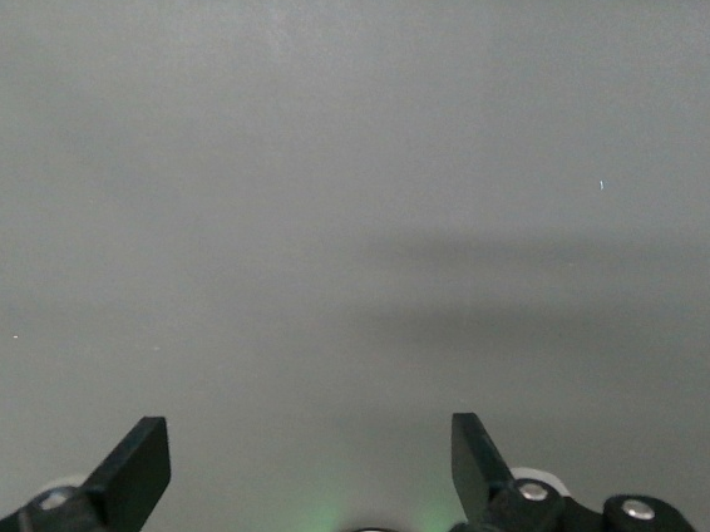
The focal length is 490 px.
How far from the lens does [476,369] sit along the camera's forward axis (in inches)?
23.05

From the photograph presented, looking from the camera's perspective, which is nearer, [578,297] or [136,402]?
[578,297]

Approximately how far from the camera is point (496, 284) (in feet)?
1.813

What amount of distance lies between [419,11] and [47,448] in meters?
0.726

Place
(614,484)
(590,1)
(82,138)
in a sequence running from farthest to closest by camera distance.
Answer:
(614,484), (82,138), (590,1)

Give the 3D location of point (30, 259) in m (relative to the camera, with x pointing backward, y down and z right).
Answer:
(-0.576, -0.008, -0.394)

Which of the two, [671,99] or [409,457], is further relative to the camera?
[409,457]

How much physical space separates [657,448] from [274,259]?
52.1cm

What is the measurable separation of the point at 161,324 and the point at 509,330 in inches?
16.49

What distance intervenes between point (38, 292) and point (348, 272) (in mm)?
387

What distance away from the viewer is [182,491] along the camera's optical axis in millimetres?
666

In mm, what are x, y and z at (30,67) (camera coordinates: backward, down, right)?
(-510, -215, -350)

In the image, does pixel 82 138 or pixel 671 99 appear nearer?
pixel 671 99

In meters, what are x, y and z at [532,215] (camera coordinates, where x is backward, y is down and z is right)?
(-0.528, -0.055, 0.191)

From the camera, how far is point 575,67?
19.00 inches

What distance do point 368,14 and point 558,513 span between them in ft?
1.586

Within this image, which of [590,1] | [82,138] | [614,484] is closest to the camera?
[590,1]

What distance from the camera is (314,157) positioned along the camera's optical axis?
0.522 meters

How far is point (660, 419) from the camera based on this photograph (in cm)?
59.1

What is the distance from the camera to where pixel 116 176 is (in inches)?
21.28

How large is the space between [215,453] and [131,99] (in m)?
0.453

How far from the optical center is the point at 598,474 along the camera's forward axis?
61.8cm

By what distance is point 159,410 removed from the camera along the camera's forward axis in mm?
629
